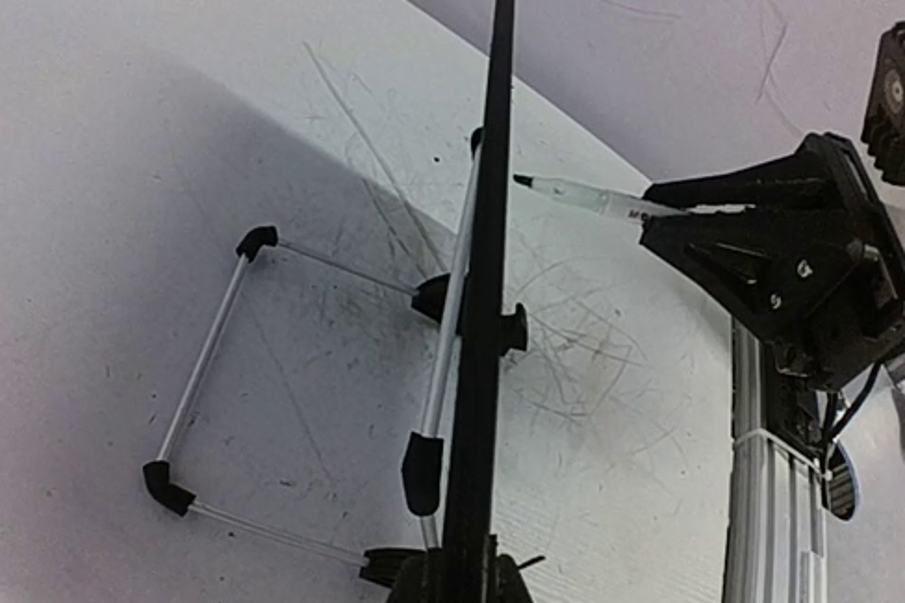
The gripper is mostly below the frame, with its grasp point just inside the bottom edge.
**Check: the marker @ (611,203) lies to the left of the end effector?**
nope

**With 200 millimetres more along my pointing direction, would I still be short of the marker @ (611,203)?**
nope

